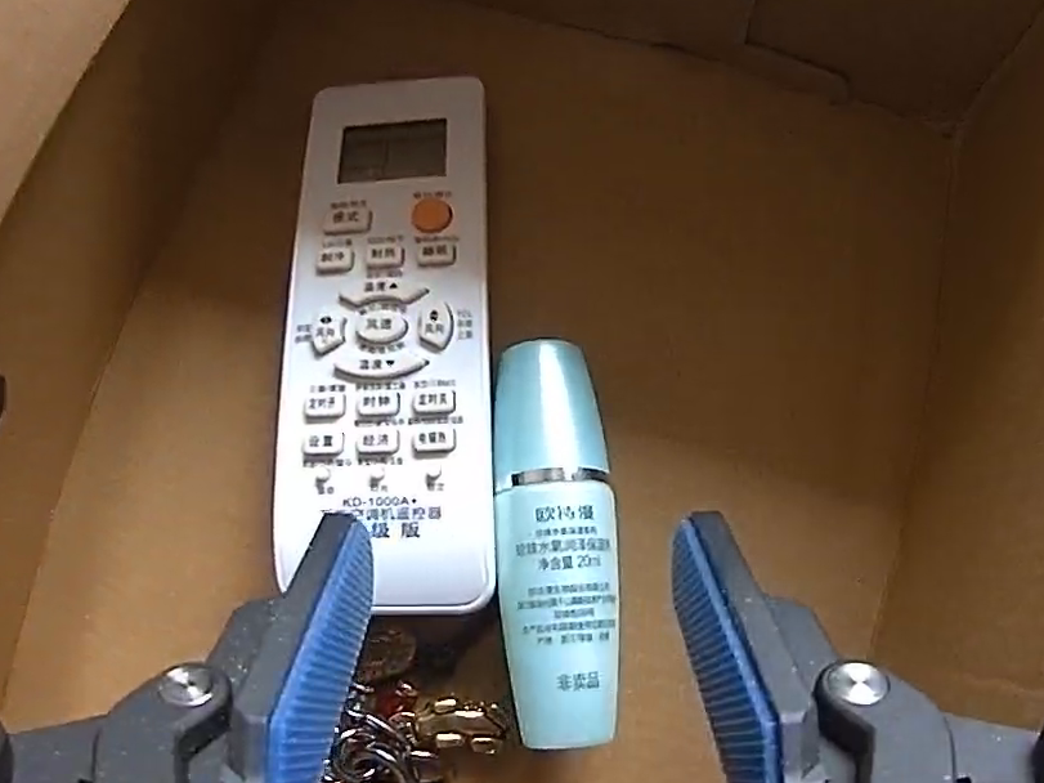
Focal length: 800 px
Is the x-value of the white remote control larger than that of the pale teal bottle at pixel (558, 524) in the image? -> no
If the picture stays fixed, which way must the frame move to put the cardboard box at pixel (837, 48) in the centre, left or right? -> right
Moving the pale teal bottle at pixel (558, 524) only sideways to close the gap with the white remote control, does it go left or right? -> left
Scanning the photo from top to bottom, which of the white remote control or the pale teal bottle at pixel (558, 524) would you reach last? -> the pale teal bottle
